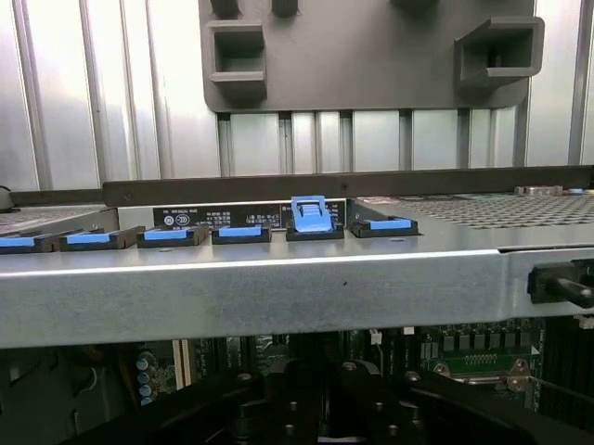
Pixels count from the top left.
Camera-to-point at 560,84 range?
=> about 24.4 centimeters
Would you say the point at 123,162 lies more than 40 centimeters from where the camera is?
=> no
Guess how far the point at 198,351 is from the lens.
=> about 24.1 centimeters
